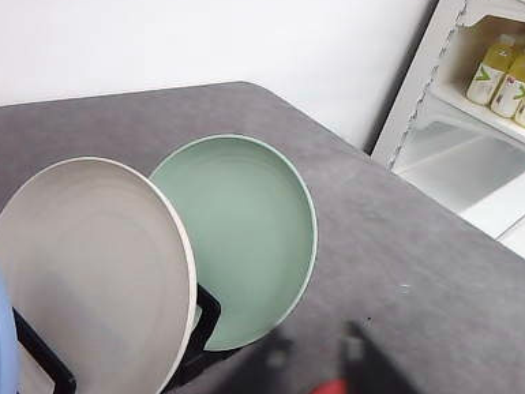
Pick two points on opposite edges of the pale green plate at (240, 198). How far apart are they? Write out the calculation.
Physical span ≈ 19.2 cm
Opposite edges: (213, 136), (275, 325)
Apparent span = √((275 − 213)² + (325 − 136)²) = 199 px
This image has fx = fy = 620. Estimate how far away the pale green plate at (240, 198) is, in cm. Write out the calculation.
Distance from the camera = focal length × physical span / apparent span = 620 × 19.2 / 199 = 59.8 cm
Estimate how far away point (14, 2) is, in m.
0.764
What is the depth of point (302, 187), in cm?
55.7
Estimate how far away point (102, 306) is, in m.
0.485
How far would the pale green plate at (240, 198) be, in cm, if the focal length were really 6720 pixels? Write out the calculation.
Distance from the camera = focal length × physical span / apparent span = 6720 × 19.2 / 199 = 648.4 cm
